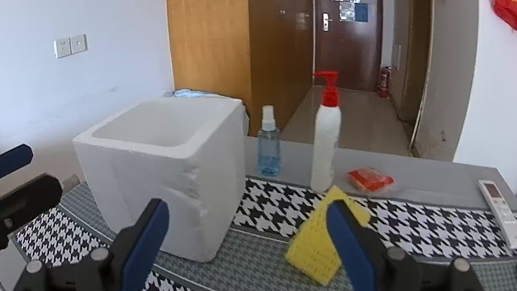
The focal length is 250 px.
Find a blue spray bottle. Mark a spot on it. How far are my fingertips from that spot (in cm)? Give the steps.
Where the fingertips would meet: at (249, 205), depth ~ 12.9 cm
Blue spray bottle: at (268, 144), depth ~ 44.9 cm
Forward = object depth - fingertip depth = 44.9 - 12.9 = 32.0 cm
Right of the fingertips ~ 3.7 cm
Down from the fingertips ~ -2.1 cm
Distance = sqrt(forward**2 + right**2 + down**2) = sqrt(32.0**2 + 3.7**2 + (-2.1)**2) = 32.3 cm
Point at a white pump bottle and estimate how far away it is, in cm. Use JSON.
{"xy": [325, 139], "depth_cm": 37.2}
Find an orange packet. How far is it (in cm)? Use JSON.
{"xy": [370, 179], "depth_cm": 39.9}
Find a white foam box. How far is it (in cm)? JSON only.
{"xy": [164, 168], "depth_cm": 23.3}
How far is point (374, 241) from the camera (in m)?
0.079
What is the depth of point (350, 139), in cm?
217.5
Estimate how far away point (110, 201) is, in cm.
29.0
